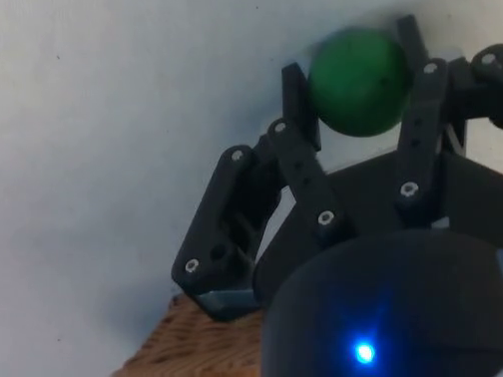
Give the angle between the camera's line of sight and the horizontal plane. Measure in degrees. 41
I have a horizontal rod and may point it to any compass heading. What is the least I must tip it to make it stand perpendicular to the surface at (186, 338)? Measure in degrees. 23
